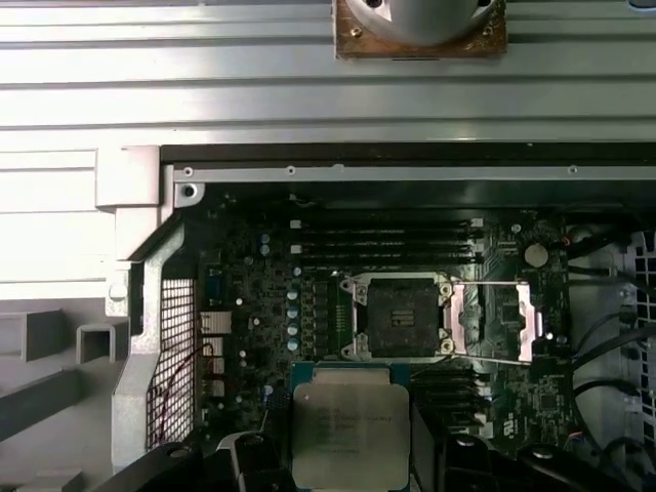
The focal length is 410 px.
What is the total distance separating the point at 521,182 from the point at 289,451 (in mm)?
168

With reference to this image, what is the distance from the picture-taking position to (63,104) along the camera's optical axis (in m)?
0.372

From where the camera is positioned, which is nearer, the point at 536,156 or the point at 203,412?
the point at 536,156

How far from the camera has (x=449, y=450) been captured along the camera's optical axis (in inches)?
4.15

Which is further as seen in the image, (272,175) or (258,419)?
(258,419)

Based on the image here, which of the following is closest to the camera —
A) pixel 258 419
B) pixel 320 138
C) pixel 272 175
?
pixel 272 175

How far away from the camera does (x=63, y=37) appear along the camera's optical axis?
376 mm

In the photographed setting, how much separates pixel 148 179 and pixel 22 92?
0.943 feet

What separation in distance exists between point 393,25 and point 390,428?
32.7 centimetres

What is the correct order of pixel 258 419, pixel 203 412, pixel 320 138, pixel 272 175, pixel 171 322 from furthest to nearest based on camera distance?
1. pixel 320 138
2. pixel 258 419
3. pixel 203 412
4. pixel 171 322
5. pixel 272 175

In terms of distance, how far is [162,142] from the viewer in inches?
14.58

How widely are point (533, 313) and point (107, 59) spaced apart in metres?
0.427

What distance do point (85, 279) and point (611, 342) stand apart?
0.432 m

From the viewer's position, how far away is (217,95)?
0.373 metres

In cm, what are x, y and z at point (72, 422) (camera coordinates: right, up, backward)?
(-22.0, -14.9, -34.8)

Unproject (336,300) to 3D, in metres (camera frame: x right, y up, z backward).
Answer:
(0.009, -0.042, -0.340)

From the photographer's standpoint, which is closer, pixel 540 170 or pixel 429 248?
pixel 540 170

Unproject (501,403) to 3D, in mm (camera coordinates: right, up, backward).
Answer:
(147, -128, -337)

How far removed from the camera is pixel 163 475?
9.2cm

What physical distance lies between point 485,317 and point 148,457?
11.87 inches

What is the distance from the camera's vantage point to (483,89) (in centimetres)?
37.5

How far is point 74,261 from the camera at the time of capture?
1.193 ft

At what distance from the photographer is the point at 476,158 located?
198mm
